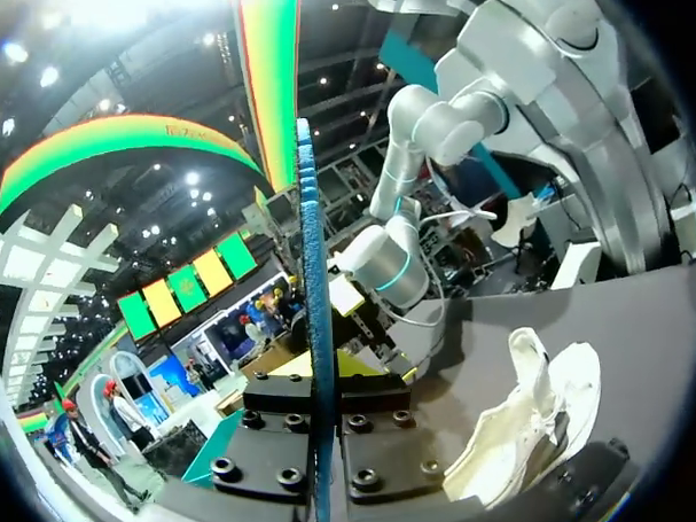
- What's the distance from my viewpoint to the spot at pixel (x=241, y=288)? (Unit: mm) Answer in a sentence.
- The estimated depth of the spot at pixel (x=241, y=288) from the camera is 6339mm.
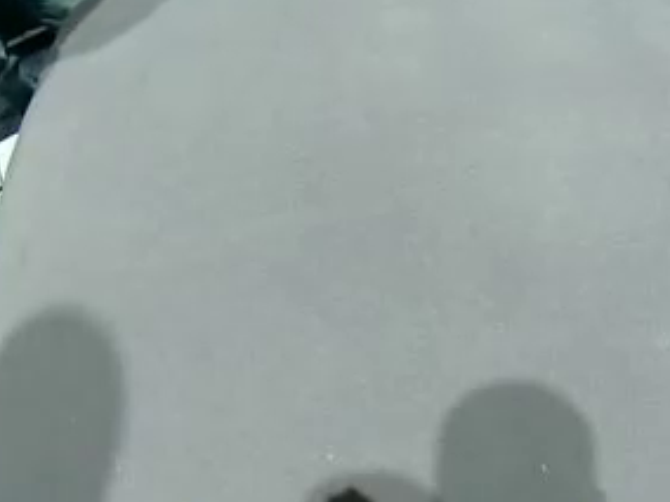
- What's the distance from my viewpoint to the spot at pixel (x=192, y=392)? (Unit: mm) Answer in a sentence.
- The estimated depth of the spot at pixel (x=192, y=392) from the camera is 245mm.
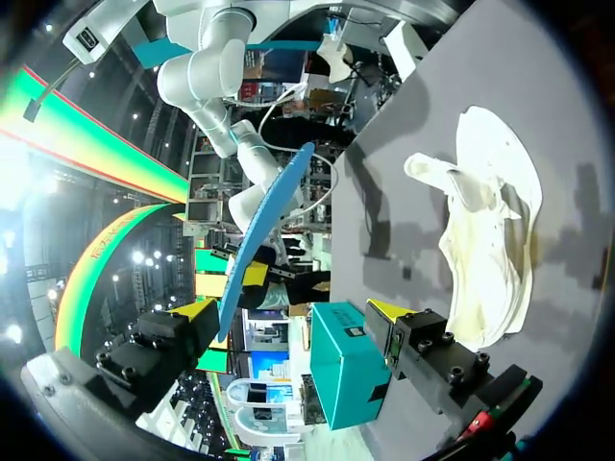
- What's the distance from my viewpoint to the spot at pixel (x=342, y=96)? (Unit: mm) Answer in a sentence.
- The estimated depth of the spot at pixel (x=342, y=96) from the camera is 2650mm.
